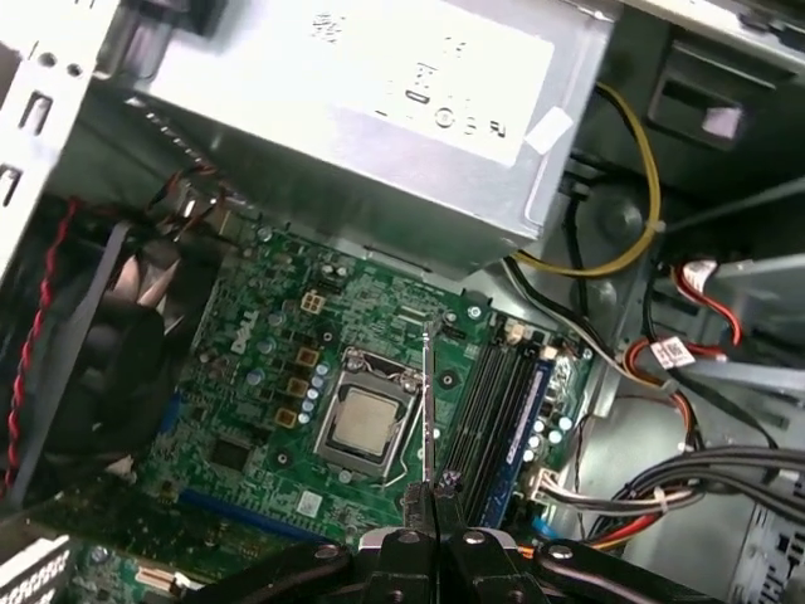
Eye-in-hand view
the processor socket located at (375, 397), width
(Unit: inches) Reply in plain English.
Width-wise, the processor socket located at (375, 397) comes in at 1.9 in.

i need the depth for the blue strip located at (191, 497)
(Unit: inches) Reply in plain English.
The estimated depth of the blue strip located at (191, 497) from the camera is 10.9 in.

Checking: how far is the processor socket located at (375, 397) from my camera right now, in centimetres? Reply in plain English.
Looking through the camera, the processor socket located at (375, 397) is about 28.8 cm away.

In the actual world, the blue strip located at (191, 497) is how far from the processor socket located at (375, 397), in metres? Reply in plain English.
The straight-line distance between the blue strip located at (191, 497) and the processor socket located at (375, 397) is 0.117 m.

